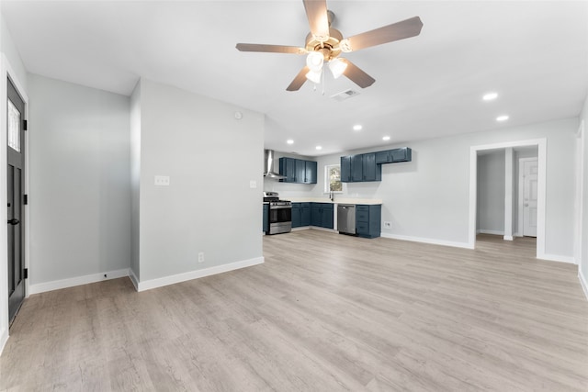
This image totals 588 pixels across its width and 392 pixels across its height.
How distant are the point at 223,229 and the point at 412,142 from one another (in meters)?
4.90

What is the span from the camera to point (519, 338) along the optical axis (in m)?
1.88

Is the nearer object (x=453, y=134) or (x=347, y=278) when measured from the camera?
(x=347, y=278)

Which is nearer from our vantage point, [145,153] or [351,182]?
[145,153]

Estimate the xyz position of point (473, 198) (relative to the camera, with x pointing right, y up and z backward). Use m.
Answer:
(3.67, -0.06, -4.93)

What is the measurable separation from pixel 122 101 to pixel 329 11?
9.76 feet

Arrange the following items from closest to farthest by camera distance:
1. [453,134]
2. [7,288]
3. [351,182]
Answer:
1. [7,288]
2. [453,134]
3. [351,182]

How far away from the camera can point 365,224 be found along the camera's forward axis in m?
6.18

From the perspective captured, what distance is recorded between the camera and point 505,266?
3738 millimetres

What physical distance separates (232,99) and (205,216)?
1624 mm

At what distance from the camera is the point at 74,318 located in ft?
7.05

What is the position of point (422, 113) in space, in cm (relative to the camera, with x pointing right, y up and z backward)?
(204, 131, -383)

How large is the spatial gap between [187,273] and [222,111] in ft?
7.27

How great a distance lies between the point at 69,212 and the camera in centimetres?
288

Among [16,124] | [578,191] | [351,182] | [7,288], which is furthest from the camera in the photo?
[351,182]

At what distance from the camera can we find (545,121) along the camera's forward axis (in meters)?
4.16

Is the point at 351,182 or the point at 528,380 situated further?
the point at 351,182

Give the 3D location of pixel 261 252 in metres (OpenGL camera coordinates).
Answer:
(-0.52, -0.89, -3.85)

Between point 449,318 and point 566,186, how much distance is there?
3799 mm

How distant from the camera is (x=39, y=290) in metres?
2.68

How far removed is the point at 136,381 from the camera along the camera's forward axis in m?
1.44

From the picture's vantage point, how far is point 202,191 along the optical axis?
10.5 feet

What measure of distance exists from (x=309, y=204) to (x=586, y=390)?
6458mm
